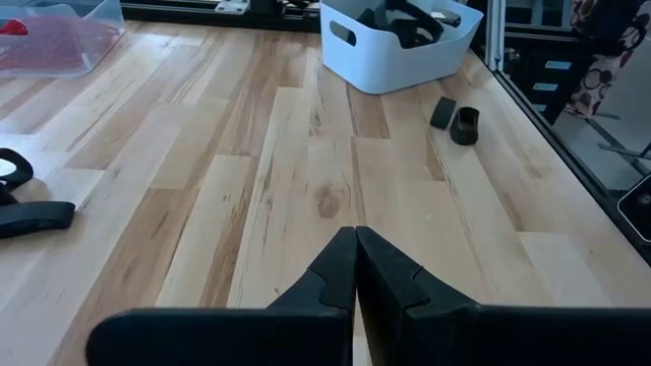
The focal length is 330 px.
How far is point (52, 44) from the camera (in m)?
0.373
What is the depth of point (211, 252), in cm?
23.5
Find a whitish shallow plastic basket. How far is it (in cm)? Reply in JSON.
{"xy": [59, 40], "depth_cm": 37.3}
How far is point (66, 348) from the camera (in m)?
0.183
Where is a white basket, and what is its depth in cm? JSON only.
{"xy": [382, 67], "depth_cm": 39.4}
